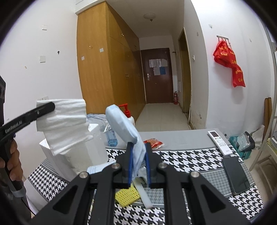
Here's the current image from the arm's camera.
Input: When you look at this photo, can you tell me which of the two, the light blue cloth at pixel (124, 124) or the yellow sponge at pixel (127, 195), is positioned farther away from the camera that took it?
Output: The yellow sponge
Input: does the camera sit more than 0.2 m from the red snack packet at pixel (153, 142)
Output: Yes
